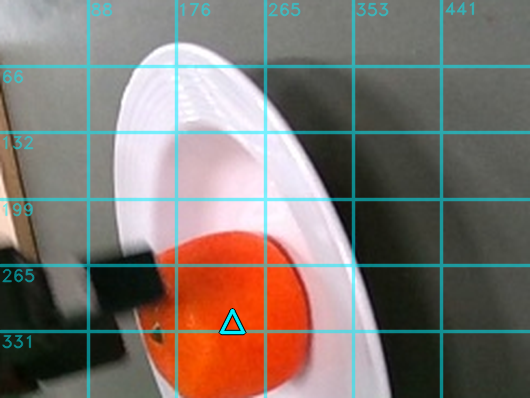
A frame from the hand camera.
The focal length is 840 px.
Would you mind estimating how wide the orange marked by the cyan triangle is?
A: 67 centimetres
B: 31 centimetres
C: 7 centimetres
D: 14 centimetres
C: 7 centimetres
